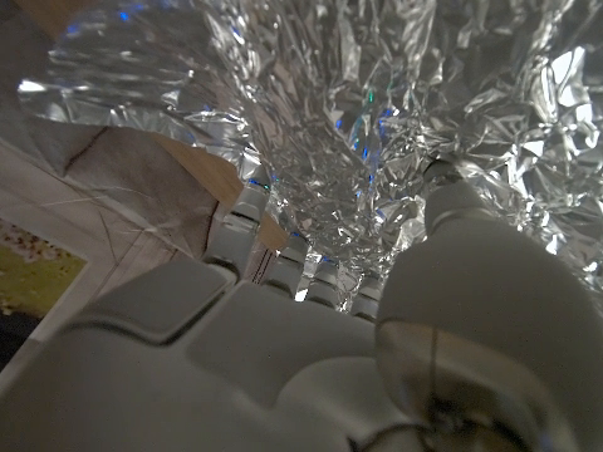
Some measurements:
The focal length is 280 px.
Depth to the spot at pixel x=108, y=283, please. Roughly 37.6 centimeters.
is the camera less than 14 centimeters away from the spot at pixel x=14, y=244 no
Is the spot at pixel x=58, y=237 or the spot at pixel x=196, y=191 the nearer one? The spot at pixel x=58, y=237 is in front.
what is distance between the spot at pixel x=108, y=283 and the spot at pixel x=58, y=237 ~6.8 centimeters
What depth would a depth sensor at the camera report for the spot at pixel x=102, y=177? That's 38.1 centimeters.
What distance separates the spot at pixel x=52, y=182 from the camera? Approximately 35.4 centimeters.
How long would a straight line from the spot at pixel x=196, y=191 to the spot at pixel x=14, y=244 be? Roughly 20.4 centimeters.
